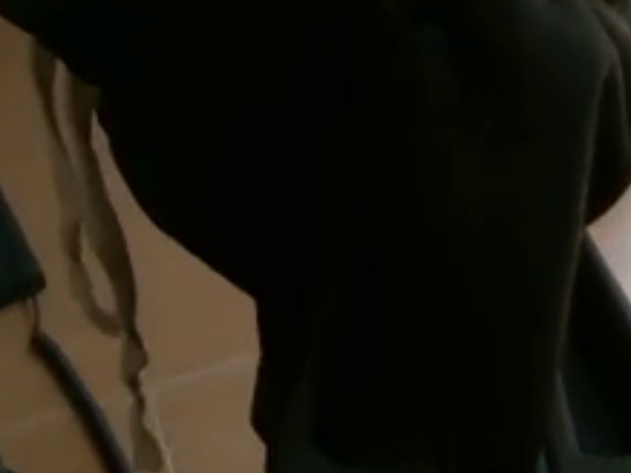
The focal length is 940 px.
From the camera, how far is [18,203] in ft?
4.684

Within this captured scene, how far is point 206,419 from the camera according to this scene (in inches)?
48.19

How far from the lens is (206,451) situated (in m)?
1.199

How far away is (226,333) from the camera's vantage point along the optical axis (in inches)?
51.21

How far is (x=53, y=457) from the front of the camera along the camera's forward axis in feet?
3.921

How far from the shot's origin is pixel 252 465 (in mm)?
1186

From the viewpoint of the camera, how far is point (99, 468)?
118.5cm

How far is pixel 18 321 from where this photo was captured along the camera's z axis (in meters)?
1.311
